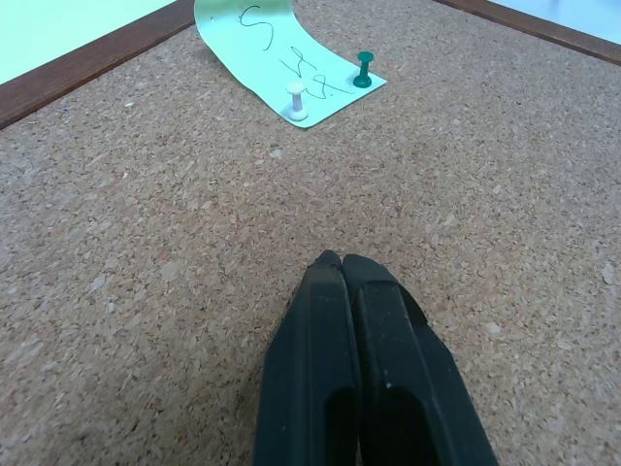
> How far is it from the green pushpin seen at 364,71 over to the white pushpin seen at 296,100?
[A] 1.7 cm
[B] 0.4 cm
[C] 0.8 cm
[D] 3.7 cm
D
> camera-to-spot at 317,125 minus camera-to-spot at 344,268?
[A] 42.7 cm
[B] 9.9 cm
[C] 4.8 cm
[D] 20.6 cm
C
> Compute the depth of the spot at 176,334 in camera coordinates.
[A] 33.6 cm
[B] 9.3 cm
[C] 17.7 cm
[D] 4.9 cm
B
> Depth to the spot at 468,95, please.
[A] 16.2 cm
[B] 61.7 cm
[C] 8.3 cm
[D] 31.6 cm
A
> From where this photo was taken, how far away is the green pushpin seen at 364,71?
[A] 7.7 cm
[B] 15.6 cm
B
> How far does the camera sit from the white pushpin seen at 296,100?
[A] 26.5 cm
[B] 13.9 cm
B
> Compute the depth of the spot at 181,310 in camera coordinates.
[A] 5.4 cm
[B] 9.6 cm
B
